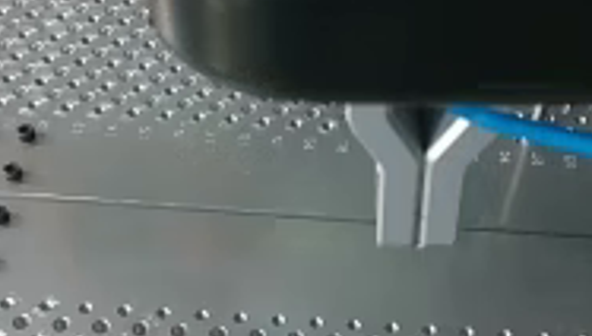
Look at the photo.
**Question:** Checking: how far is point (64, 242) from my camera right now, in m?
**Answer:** 0.53 m.

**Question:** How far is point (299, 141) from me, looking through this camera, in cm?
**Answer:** 58 cm.

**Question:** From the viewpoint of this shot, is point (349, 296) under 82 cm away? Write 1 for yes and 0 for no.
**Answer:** 1

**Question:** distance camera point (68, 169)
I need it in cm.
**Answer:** 57 cm.

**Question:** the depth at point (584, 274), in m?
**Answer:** 0.53 m.

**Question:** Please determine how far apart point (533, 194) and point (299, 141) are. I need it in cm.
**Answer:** 14 cm.

